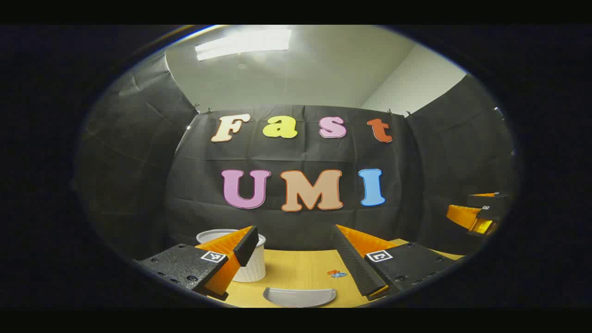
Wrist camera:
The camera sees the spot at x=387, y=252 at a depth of 6 cm.
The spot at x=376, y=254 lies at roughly 7 cm from the camera.
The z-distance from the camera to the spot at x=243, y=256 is 10 cm.
